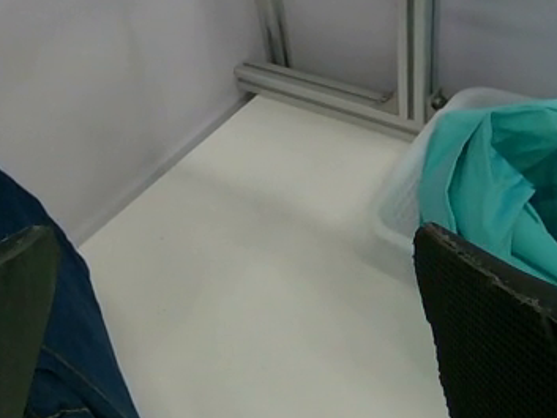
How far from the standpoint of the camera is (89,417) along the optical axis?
0.339 metres

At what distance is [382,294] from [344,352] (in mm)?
84

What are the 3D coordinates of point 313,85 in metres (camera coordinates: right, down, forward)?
(0.052, -0.188, 0.934)

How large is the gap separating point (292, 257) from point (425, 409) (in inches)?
9.10

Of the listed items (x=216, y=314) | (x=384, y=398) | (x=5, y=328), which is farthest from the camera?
(x=216, y=314)

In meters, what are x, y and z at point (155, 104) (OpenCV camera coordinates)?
(-0.179, -0.151, 0.876)

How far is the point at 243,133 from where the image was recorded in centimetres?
93.5

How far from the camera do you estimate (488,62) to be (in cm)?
79.9

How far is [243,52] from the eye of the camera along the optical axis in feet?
3.245

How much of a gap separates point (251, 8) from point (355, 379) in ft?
1.947

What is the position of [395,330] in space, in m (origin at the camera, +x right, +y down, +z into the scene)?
(0.122, 0.128, 0.680)

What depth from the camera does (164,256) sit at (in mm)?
795

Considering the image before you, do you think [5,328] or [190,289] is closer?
[5,328]

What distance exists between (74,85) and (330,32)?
404 mm

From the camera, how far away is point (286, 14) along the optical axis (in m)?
0.975

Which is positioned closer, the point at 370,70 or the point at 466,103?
the point at 466,103

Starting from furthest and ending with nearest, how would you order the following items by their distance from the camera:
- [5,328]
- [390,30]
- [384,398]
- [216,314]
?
[390,30] → [216,314] → [384,398] → [5,328]

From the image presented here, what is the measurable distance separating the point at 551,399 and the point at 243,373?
0.605 m

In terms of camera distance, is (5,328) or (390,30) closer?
(5,328)

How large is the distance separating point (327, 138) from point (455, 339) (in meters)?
0.786

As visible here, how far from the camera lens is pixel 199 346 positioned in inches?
27.54

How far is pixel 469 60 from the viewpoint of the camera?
2.672 feet

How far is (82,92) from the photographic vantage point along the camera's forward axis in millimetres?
762
